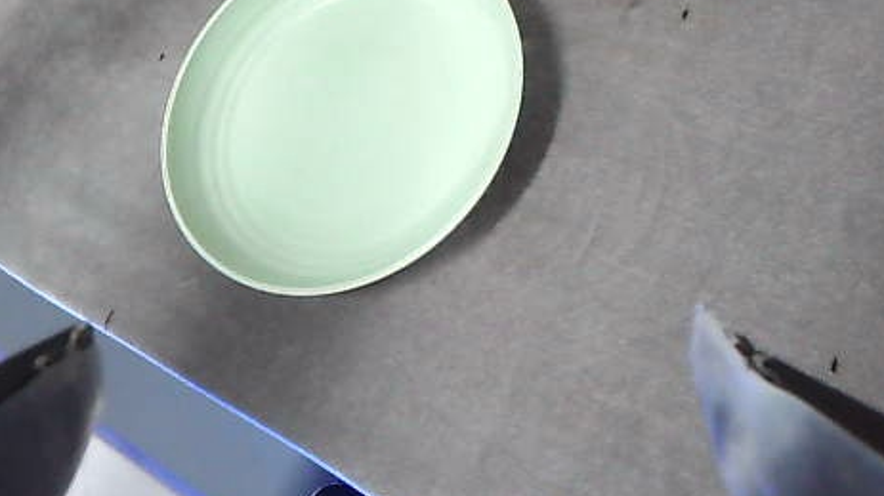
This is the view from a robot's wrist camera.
1. With a tolerance of 0.035 m, is the gripper pointed at the plate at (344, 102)?
no
2. how far ahead along the gripper direction is the plate
Tell me briefly.
About 0.316 m, forward only.
